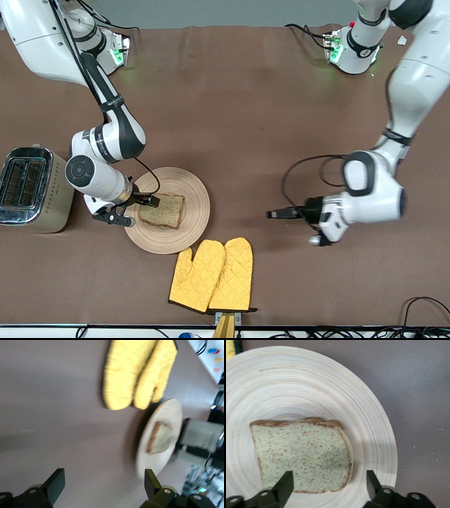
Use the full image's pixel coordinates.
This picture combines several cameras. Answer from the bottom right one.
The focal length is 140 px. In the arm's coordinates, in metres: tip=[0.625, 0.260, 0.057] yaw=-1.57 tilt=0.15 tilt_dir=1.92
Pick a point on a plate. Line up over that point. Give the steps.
Plate: at (373, 420)
Spot straight below the gripper: (332, 465)
Gap right in the picture ~ 0.052 m
Gap up in the picture ~ 0.063 m
Picture right, in the arm's axes = (cos(yaw), sin(yaw)) = (cos(-1.57), sin(-1.57)) = (0.001, -1.000)
Picture up, in the arm's axes = (-sin(yaw), cos(yaw)) = (1.000, 0.001)
Move = gap right * picture right + gap up * picture up = 0.052 * (0.001, -1.000) + 0.063 * (1.000, 0.001) = (0.063, -0.052) m
Target = tip + move = (0.625, 0.260) + (0.063, -0.052) = (0.688, 0.208) m
Distance to move = sqrt(0.063**2 + (-0.052)**2) = 0.082 m
Already lined up (within 0.02 m)? 0.082 >= 0.02, so no
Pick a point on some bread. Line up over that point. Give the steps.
Bread: at (302, 455)
Spot straight below the gripper: (332, 465)
Gap right in the picture ~ -0.041 m
Gap up in the picture ~ 0.014 m
Picture right, in the arm's axes = (cos(yaw), sin(yaw)) = (cos(-1.57), sin(-1.57)) = (0.001, -1.000)
Picture up, in the arm's axes = (-sin(yaw), cos(yaw)) = (1.000, 0.001)
Move = gap right * picture right + gap up * picture up = -0.041 * (0.001, -1.000) + 0.014 * (1.000, 0.001) = (0.014, 0.041) m
Target = tip + move = (0.625, 0.260) + (0.014, 0.041) = (0.639, 0.301) m
Distance to move = sqrt(0.014**2 + 0.041**2) = 0.043 m
Already lined up (within 0.02 m)? 0.043 >= 0.02, so no
